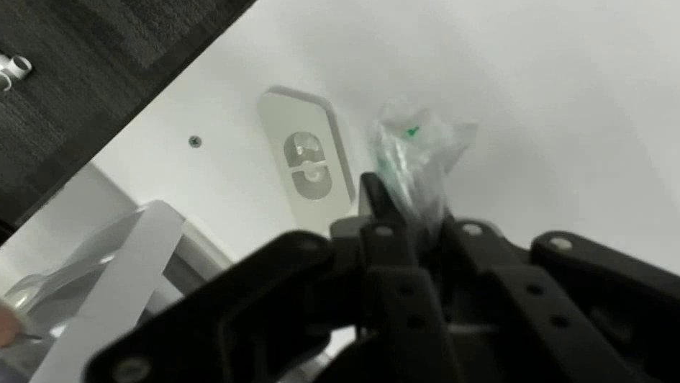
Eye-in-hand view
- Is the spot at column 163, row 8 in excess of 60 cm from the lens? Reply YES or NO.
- YES
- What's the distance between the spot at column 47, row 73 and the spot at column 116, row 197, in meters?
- I get 0.969 m.
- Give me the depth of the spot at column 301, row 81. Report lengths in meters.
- Maybe 0.288 m.
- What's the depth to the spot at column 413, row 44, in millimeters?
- About 277 mm from the camera.
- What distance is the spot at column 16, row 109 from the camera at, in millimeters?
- Its depth is about 1159 mm.
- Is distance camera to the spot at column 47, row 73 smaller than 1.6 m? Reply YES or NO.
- YES
